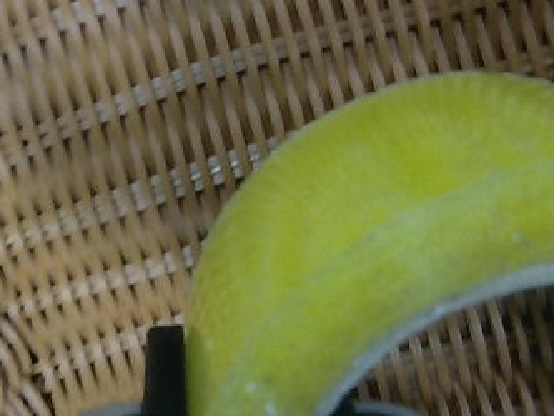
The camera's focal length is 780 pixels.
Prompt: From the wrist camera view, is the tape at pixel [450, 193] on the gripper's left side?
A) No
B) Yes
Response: A) No

